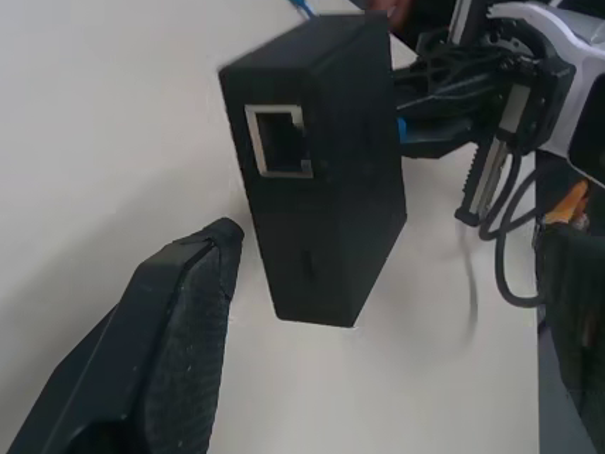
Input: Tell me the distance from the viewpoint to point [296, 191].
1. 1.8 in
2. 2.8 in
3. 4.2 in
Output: 3
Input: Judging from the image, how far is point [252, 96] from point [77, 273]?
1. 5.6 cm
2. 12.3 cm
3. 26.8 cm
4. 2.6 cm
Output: 2
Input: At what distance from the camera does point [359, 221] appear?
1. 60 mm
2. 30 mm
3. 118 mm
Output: 3
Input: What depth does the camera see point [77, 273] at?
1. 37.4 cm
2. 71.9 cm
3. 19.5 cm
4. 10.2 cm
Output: 3
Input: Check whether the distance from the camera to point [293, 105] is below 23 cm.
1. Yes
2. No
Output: 1
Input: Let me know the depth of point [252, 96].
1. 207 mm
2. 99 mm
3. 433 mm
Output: 2
